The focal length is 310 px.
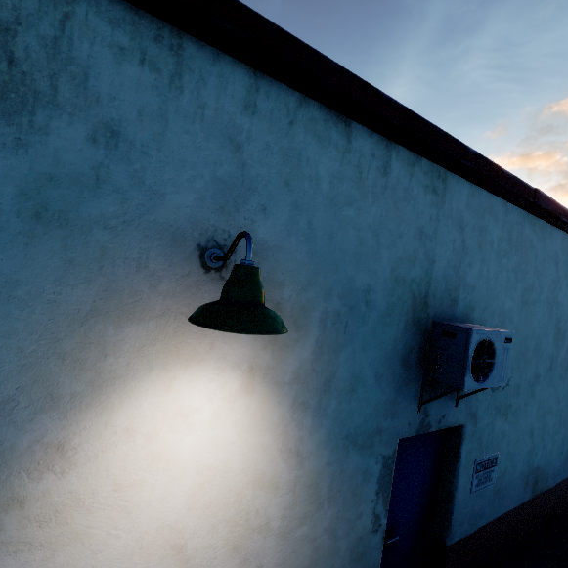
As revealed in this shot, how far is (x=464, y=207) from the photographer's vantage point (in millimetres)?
3178

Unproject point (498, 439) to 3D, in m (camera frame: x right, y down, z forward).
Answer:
(2.75, 1.99, 3.99)

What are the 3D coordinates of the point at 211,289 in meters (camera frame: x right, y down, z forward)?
(-0.44, 0.03, 1.91)

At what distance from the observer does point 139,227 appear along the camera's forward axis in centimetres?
168

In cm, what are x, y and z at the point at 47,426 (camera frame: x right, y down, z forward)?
(-116, 70, 156)

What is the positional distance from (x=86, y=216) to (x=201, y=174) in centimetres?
64

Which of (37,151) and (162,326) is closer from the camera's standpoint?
(37,151)

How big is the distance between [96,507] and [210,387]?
0.82m

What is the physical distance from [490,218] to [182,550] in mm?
4056

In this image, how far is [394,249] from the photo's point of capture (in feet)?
8.86

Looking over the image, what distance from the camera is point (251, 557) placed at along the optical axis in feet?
7.35

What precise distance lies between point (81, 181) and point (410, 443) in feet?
12.1

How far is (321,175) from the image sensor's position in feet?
7.35

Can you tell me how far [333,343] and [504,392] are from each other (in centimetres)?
302

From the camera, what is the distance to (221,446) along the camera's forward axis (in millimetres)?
2041

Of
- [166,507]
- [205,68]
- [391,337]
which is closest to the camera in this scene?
[205,68]

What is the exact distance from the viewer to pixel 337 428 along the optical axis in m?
2.55

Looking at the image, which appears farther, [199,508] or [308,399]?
[308,399]

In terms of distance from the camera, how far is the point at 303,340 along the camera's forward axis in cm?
230

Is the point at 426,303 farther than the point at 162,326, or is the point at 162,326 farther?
the point at 426,303

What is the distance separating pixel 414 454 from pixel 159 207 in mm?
3495

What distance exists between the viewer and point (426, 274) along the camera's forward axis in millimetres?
2958

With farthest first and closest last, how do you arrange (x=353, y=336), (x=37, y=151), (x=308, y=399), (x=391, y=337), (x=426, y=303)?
(x=426, y=303), (x=391, y=337), (x=353, y=336), (x=308, y=399), (x=37, y=151)
